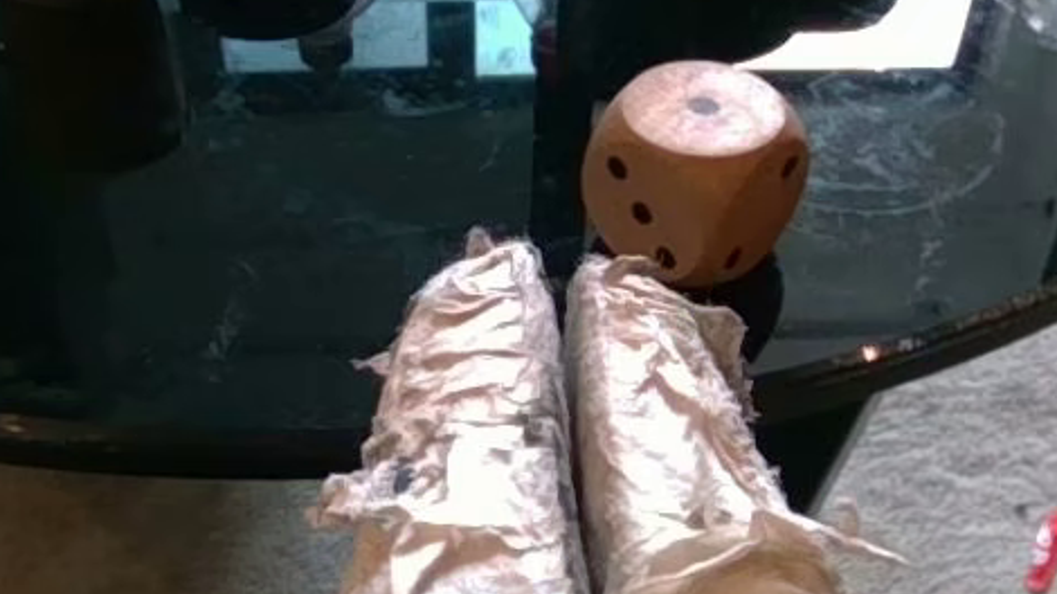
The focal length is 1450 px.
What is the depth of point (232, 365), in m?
0.424
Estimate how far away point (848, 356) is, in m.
0.423
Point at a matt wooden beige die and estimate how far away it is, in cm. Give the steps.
Position in the image: (700, 158)
Edges: (599, 122), (790, 218)
Size in pixels = √((790 − 599)² + (218 − 122)²) = 214 px
Physical size ≈ 6.3 cm
Depth = focal length × physical size ÷ size in pixels = 1450 × 6.3 ÷ 214 = 42.7 cm
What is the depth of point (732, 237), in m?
0.422
